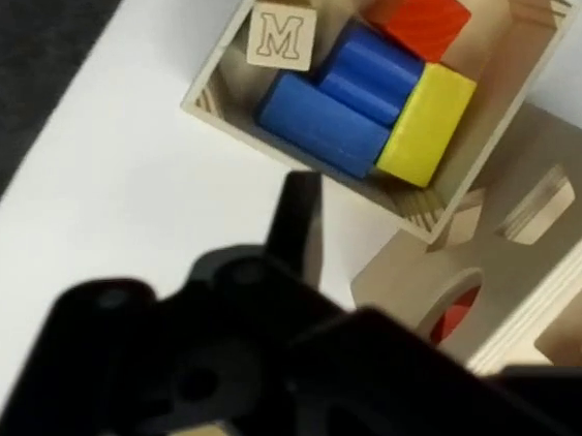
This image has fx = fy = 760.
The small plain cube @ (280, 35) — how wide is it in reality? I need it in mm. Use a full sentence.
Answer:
The real-world width of the small plain cube @ (280, 35) is close to 30 mm.
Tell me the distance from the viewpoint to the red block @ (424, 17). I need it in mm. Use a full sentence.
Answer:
The red block @ (424, 17) has a depth from the camera of 336 mm.
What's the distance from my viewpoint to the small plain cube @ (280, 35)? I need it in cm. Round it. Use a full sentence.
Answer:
The small plain cube @ (280, 35) appears at a camera distance of 35 cm.
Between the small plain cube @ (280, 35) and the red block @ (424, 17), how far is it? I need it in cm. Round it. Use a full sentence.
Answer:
The red block @ (424, 17) and the small plain cube @ (280, 35) are 7 cm apart.
